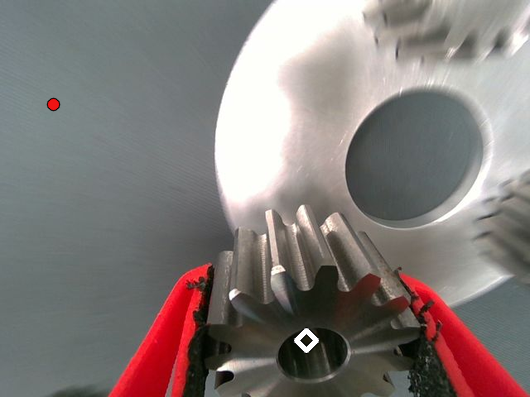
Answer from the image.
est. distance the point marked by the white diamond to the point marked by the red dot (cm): 10.5
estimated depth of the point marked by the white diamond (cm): 8.0
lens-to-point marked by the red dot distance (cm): 10.2
